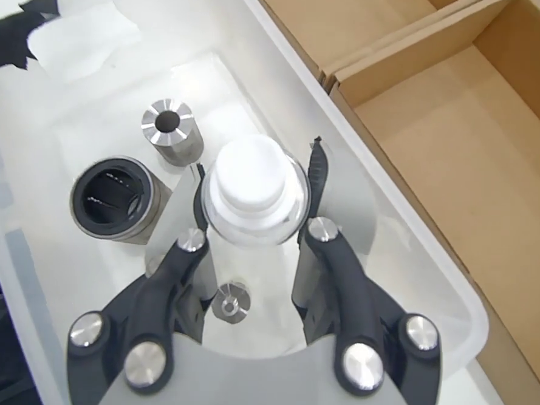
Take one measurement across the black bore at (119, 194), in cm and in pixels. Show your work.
Actual size ~ 5.1 cm
Edges: (98, 238), (137, 160)
Size in the image = sqrt((137 - 98)**2 + (238 - 160)**2) = 87 px
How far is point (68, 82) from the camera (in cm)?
23.4
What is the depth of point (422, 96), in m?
0.28
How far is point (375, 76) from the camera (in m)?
0.23
